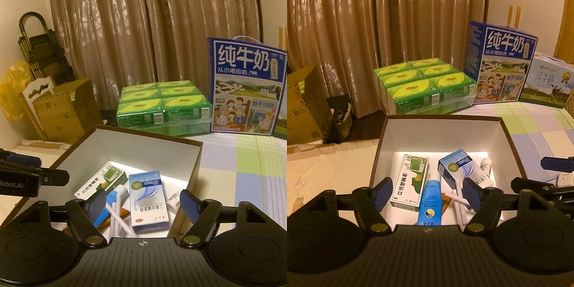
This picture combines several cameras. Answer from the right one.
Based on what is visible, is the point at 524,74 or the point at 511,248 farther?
the point at 524,74

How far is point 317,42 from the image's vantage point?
3.096 feet

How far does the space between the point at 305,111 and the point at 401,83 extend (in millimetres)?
629

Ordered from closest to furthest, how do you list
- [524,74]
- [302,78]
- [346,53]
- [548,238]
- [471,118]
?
1. [548,238]
2. [471,118]
3. [524,74]
4. [302,78]
5. [346,53]

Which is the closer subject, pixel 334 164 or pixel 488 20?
pixel 334 164

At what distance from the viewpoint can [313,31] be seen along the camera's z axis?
85.2 centimetres

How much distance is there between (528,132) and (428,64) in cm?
41.5

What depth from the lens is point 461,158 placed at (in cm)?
34.8

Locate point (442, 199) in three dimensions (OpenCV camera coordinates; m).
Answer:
(0.024, 0.111, 0.311)

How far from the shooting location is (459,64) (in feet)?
4.53

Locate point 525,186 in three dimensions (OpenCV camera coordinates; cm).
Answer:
(10.1, 4.6, 15.0)

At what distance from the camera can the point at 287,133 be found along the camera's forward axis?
28.26 inches

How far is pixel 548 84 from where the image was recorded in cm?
50.6

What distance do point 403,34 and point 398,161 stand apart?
1138 millimetres

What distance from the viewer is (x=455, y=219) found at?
299 mm

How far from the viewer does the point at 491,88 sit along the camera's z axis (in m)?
0.51

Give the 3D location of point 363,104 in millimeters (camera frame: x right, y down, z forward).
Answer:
(-676, -389, 1523)

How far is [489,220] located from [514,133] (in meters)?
0.47

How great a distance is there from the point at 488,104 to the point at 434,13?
38.54 inches

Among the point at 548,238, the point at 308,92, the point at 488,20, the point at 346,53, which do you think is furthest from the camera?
the point at 346,53

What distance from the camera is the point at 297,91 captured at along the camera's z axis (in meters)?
0.59

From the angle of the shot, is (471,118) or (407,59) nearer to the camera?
(471,118)

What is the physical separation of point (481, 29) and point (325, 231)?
503 millimetres
